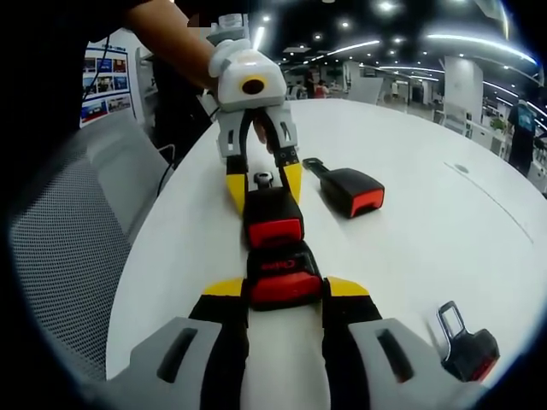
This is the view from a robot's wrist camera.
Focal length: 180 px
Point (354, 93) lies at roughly 146 cm from the camera.
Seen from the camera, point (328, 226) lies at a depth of 18 cm.
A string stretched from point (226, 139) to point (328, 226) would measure 15 cm.
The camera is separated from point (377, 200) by 17 cm.
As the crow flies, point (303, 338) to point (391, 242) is 12 cm.
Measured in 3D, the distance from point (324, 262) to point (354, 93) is 187 cm.
